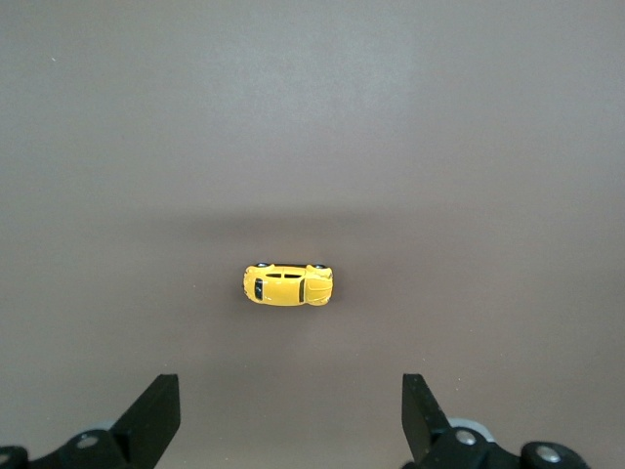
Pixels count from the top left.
Compare the depth of the car at (288, 285) and the point at (362, 440). Which is farther? Return JSON. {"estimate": "point at (362, 440)"}
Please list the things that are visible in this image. Yellow toy car, two black gripper fingers
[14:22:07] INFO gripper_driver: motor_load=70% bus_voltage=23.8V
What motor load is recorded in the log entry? 70%
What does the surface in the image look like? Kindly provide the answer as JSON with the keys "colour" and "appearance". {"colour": "greyish-brown", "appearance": "plain and smooth"}
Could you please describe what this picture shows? The picture shows a small yellow toy car on a plain greyish surface, with two black gripper fingers reaching in from the lower edge.
